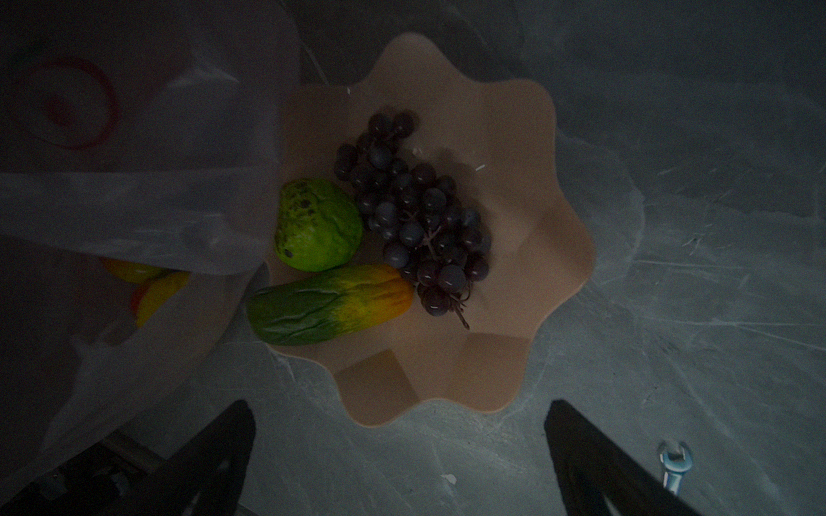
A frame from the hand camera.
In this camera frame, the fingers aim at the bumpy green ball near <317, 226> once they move up.
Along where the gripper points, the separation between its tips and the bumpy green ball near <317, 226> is 12 centimeters.
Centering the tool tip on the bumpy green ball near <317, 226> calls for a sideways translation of 6 centimeters left.
